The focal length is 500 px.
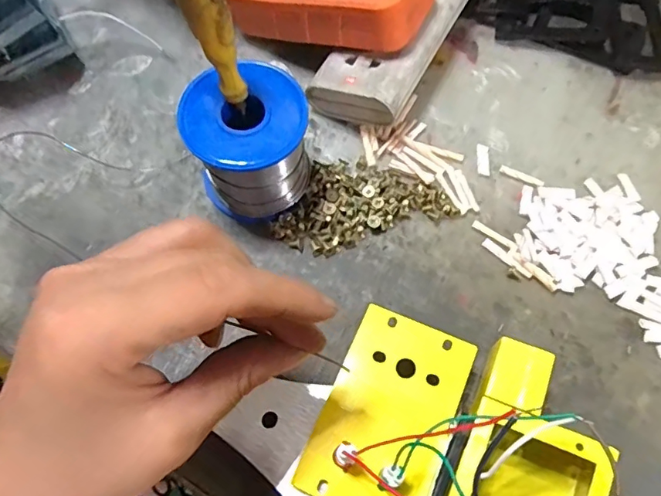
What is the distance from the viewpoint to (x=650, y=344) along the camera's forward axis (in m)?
0.277

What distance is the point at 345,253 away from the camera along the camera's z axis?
11.77 inches

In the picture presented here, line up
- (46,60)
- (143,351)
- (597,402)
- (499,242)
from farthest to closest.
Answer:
(46,60), (499,242), (597,402), (143,351)

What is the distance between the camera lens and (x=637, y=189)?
31.8 centimetres

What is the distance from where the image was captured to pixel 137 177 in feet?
1.041

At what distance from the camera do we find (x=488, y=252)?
0.299 metres

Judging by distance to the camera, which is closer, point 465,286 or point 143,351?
point 143,351

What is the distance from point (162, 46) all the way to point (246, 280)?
0.860 feet

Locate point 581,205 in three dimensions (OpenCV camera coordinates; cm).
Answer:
(15.6, -2.6, 30.8)

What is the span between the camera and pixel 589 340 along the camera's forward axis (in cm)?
28.0

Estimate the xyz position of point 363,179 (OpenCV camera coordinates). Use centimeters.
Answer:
(2.1, -4.2, 31.1)

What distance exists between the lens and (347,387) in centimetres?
24.2

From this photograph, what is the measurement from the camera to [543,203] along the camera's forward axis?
310 millimetres

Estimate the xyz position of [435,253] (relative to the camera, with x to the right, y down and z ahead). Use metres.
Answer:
(0.063, 0.003, 0.301)

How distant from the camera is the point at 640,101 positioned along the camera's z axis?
13.50 inches

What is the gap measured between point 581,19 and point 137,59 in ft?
1.022

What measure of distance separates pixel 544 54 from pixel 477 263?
0.563 ft

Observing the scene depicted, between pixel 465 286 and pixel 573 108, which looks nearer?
pixel 465 286

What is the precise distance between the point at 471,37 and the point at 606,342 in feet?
0.752

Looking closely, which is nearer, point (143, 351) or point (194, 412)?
point (143, 351)

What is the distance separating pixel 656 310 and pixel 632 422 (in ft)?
0.216

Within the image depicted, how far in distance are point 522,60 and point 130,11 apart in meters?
0.279

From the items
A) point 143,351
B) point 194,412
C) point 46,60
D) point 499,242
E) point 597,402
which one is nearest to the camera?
point 143,351
